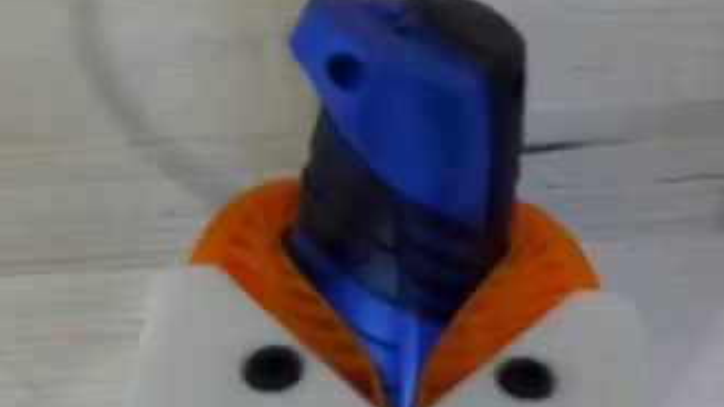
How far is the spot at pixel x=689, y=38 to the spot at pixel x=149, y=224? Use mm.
~183 mm.
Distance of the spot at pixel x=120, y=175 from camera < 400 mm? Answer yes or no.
Yes.
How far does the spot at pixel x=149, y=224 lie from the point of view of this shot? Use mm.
~273 mm.
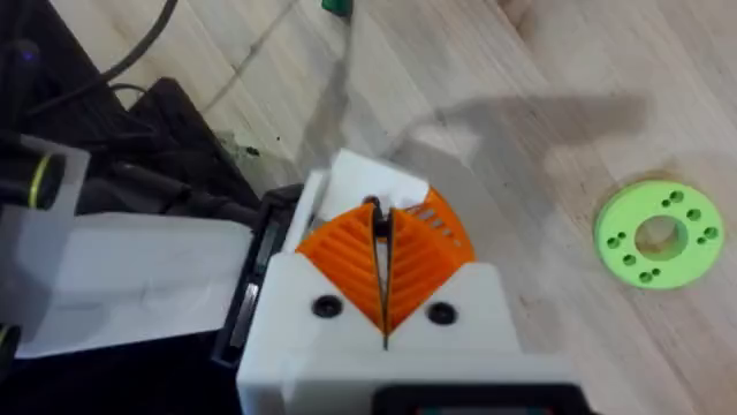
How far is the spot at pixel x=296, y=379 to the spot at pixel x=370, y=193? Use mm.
~124 mm.
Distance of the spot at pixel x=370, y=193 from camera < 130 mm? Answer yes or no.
No.
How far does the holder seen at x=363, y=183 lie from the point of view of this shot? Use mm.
~219 mm.
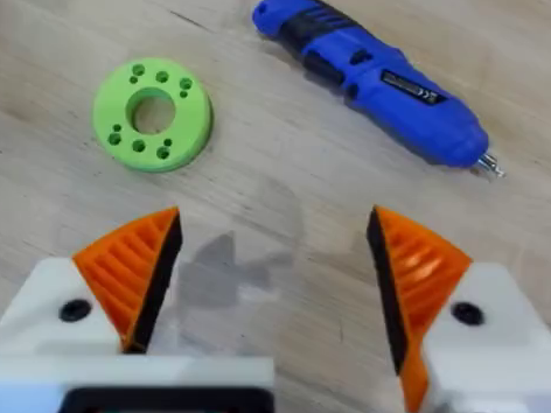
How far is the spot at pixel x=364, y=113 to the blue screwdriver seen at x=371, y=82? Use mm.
~40 mm.
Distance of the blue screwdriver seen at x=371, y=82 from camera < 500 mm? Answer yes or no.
Yes.
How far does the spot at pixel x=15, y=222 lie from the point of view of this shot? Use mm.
~326 mm.
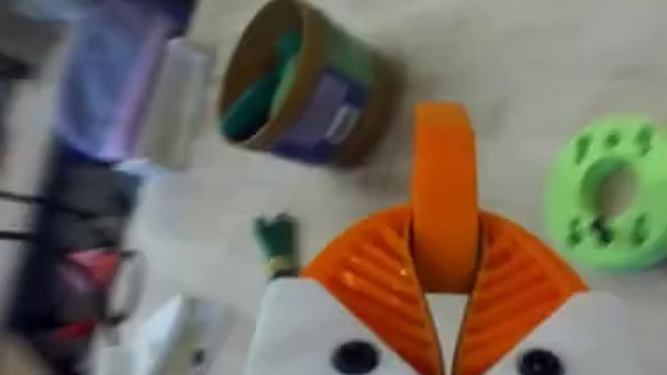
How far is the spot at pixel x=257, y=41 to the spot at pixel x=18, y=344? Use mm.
~1298 mm.
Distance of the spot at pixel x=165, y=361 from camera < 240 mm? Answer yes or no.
No.
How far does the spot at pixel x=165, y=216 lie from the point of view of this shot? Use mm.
~861 mm.
